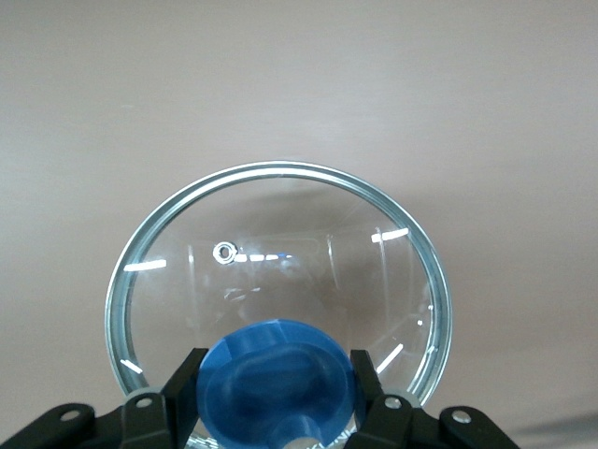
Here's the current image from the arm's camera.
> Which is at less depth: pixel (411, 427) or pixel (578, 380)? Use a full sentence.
Between pixel (411, 427) and pixel (578, 380), the one that comes first in depth is pixel (411, 427).
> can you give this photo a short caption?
gripper holding a blue object over clear glassware
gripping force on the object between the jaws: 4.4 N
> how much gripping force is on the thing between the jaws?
4.4 N
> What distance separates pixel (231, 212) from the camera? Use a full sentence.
Seen from the camera, pixel (231, 212) lies at a depth of 12.9 in.
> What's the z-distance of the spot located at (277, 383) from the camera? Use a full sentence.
Along the camera's viewing axis, the spot located at (277, 383) is 5.4 in out.
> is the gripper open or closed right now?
it's open, with its two jaws spread apart on either side of something.
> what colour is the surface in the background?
it's a plain beige-grey.
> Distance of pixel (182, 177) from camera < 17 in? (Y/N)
Y
